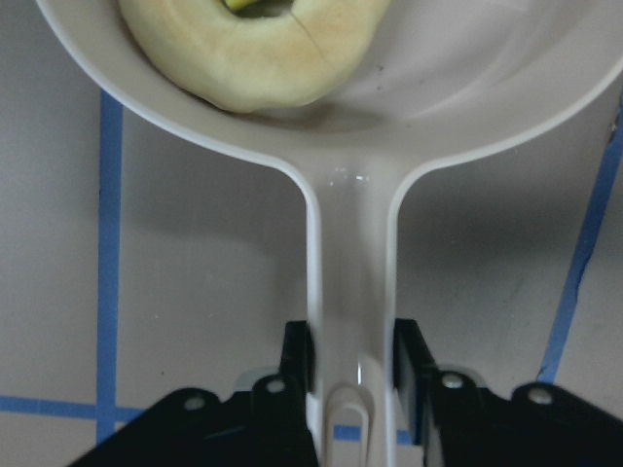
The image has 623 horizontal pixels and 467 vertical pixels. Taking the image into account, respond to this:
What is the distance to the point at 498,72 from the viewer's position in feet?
0.657

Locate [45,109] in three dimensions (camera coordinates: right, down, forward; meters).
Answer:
(-0.122, -0.055, 0.203)

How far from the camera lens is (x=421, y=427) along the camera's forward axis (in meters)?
0.120

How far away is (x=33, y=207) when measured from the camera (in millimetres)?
214

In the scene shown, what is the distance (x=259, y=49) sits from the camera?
0.564ft

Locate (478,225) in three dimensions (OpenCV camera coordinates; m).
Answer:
(0.080, -0.003, 0.230)

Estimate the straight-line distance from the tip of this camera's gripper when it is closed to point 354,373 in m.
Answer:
0.012

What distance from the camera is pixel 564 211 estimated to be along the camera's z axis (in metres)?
0.231

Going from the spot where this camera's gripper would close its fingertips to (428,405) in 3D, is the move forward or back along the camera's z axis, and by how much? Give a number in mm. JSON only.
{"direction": "back", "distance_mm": 52}

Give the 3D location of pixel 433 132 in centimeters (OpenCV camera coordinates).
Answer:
(4.5, -3.9, 18.0)

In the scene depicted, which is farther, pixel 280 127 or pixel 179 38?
pixel 280 127

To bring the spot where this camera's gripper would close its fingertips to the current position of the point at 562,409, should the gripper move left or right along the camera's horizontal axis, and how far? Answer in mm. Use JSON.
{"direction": "right", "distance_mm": 41}

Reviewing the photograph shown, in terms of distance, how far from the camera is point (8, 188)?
0.211 m

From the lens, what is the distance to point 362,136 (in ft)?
0.626

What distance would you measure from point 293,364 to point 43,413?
0.196 metres

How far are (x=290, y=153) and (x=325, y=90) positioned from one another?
0.043 m

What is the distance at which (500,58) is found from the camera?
20.0 centimetres

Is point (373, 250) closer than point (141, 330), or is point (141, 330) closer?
point (373, 250)

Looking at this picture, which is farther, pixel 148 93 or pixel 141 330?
pixel 141 330

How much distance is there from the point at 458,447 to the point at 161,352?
0.634ft

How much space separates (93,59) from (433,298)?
186 mm

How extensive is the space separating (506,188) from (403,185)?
0.321 feet

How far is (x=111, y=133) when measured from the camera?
0.680 feet

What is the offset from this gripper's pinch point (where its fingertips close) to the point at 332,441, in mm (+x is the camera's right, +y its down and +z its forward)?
(-7, 38, 8)

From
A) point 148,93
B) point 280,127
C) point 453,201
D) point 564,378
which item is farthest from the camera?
point 564,378

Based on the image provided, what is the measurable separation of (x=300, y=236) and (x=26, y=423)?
0.592 feet

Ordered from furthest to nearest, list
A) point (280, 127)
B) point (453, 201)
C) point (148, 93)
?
point (453, 201) > point (280, 127) > point (148, 93)
